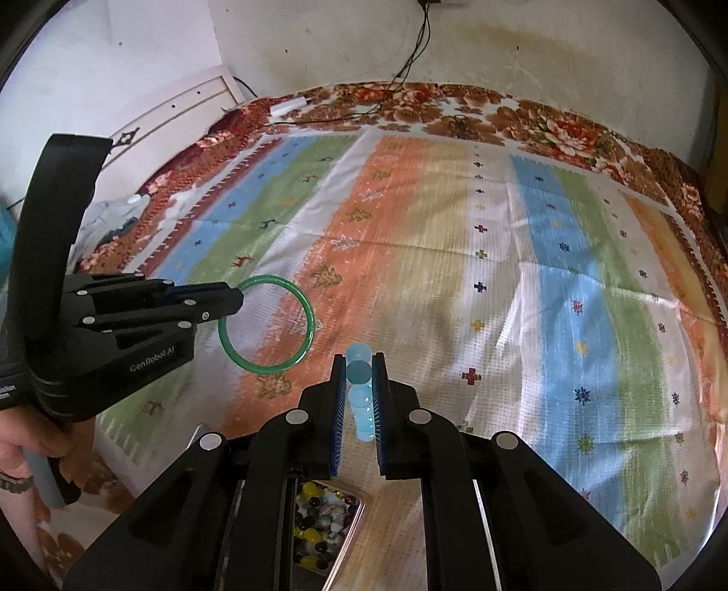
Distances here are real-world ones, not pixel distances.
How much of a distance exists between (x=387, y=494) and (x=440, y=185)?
18.72 inches

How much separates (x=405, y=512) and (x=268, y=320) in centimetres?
25.3

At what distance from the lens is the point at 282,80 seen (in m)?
0.893

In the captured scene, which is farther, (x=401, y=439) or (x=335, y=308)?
(x=335, y=308)

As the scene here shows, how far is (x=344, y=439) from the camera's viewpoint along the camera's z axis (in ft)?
0.746

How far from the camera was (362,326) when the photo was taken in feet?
1.009

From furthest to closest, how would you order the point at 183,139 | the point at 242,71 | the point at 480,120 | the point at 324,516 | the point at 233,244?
the point at 242,71, the point at 183,139, the point at 480,120, the point at 233,244, the point at 324,516

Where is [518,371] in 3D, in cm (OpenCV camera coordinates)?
(16.0, 7.6, 24.9)

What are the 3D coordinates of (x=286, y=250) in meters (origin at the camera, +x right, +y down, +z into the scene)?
(-0.111, -0.068, 0.392)

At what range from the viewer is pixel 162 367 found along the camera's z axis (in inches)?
3.74

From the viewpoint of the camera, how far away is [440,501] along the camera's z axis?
1.88 inches

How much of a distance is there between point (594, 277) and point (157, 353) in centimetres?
47.8

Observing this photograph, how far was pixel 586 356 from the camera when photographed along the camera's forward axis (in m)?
0.244

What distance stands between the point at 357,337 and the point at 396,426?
0.222 metres

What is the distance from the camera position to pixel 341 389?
0.326 ft

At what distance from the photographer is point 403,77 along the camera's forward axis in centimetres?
76.9

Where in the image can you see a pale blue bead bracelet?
(362, 391)

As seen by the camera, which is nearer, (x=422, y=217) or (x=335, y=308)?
(x=335, y=308)
